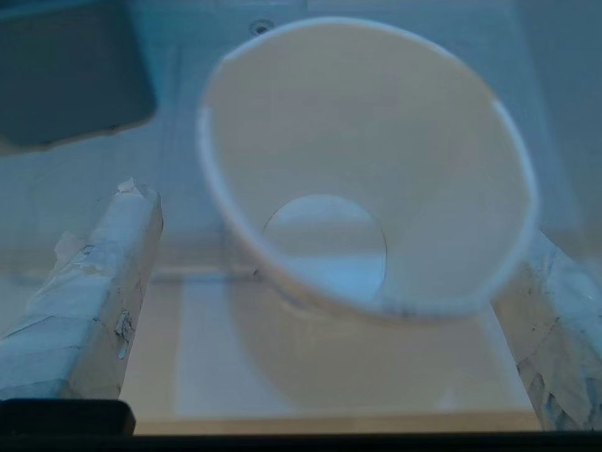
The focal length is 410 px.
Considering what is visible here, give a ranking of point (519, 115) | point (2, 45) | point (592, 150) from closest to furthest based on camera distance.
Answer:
point (2, 45) < point (592, 150) < point (519, 115)

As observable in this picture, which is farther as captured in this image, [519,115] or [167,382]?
[519,115]

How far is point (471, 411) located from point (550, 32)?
0.169 meters

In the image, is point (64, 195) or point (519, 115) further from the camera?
point (519, 115)

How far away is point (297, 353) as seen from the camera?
15.8 cm

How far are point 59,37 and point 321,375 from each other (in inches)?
6.28

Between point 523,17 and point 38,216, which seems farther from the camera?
point 523,17

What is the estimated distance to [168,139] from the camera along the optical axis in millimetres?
187

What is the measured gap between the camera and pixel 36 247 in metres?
0.169

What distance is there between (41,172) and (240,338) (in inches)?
4.75

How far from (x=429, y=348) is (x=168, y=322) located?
4.07 inches

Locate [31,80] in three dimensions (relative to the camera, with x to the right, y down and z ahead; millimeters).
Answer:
(-108, -58, 155)

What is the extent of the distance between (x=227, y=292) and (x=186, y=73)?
0.112m

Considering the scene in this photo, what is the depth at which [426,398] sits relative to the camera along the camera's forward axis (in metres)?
0.154

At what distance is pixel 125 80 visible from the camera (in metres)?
0.169

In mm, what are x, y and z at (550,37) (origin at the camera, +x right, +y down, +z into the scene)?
(113, -86, 190)

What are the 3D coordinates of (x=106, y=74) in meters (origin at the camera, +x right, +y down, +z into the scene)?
(-0.081, -0.063, 0.163)

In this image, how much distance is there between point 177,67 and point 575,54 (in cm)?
18.0

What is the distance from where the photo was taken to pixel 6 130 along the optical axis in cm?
17.4

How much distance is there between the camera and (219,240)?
171 mm

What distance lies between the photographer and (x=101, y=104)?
176 millimetres

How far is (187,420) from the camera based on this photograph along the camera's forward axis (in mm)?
153

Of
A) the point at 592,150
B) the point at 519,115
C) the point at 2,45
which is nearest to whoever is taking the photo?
the point at 2,45
